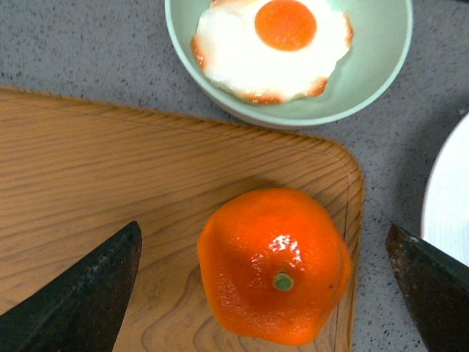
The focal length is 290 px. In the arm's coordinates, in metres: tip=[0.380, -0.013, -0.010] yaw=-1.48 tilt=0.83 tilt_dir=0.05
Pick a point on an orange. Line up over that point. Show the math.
Orange: pixel (275, 265)
Spot straight below the gripper: (254, 240)
Offset right in the picture ~ 0.008 m
Offset up in the picture ~ -0.010 m
Picture right, in the arm's axes = (cos(yaw), sin(yaw)) = (cos(-1.48), sin(-1.48)) = (0.091, -0.996)
Picture up, in the arm's axes = (-sin(yaw), cos(yaw)) = (0.996, 0.091)
Move = offset right * picture right + offset up * picture up = 0.008 * (0.091, -0.996) + (-0.010) * (0.996, 0.091) = (-0.009, -0.009) m
New position = tip + move = (0.380, -0.013) + (-0.009, -0.009) = (0.371, -0.022) m
Distance to move = sqrt((-0.009)**2 + (-0.009)**2) = 0.013 m
Lined up before the move (within 0.02 m)? 0.013 < 0.02, so yes
